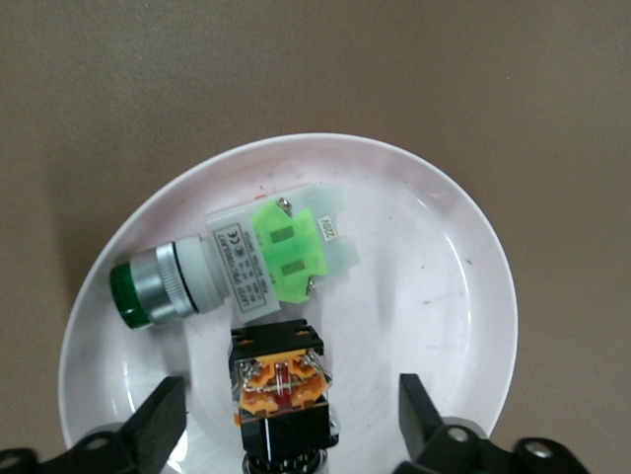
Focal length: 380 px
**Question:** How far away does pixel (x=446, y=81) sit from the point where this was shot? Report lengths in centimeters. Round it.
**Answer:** 17cm

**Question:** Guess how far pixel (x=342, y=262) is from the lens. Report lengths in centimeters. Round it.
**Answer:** 14cm

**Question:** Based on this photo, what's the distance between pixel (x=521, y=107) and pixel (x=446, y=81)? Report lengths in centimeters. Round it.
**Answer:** 4cm

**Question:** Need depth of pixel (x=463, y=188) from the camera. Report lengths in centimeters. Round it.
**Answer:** 18cm

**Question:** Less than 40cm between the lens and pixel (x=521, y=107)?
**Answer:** yep

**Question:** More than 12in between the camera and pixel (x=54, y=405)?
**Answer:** nope

